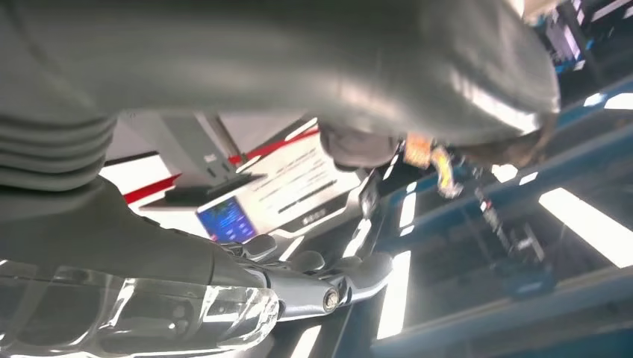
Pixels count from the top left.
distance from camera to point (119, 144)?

Approximately 286 centimetres.

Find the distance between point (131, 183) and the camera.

I'd say 291 centimetres.

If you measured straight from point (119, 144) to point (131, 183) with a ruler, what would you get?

I get 36 centimetres.

